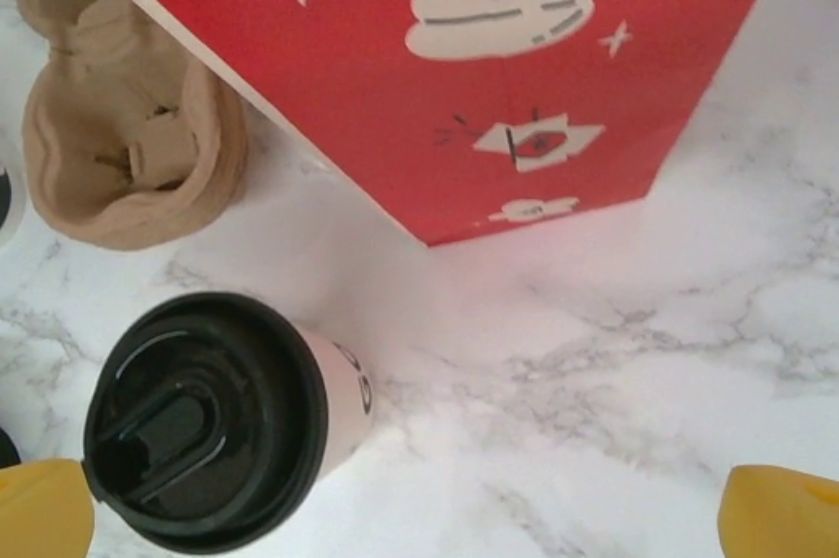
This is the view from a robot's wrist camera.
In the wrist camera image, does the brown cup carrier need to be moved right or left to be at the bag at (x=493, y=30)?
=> Right.
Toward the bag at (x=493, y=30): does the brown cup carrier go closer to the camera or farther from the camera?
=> Closer.
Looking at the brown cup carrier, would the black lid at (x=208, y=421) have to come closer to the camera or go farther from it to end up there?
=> Farther.
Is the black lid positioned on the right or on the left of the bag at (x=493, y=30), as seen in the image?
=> Left.
